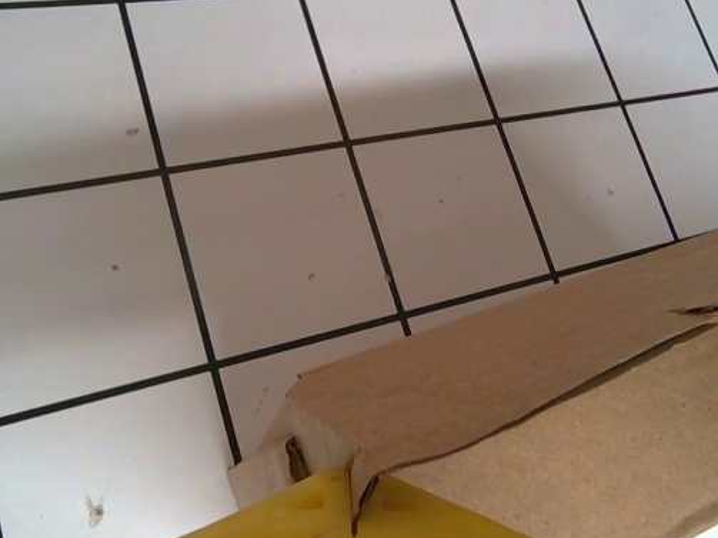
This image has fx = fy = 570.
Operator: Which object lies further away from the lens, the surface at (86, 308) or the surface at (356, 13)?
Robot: The surface at (356, 13)
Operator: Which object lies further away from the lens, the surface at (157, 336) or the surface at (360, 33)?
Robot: The surface at (360, 33)
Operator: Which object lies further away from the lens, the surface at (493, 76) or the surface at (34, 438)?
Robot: The surface at (493, 76)
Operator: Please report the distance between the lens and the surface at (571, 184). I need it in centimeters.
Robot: 35.4 cm
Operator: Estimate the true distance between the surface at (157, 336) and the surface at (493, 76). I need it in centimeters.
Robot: 25.4 cm
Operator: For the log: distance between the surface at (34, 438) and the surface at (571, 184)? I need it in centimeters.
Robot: 32.0 cm
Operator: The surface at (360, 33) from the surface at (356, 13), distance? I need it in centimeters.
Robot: 1.4 cm
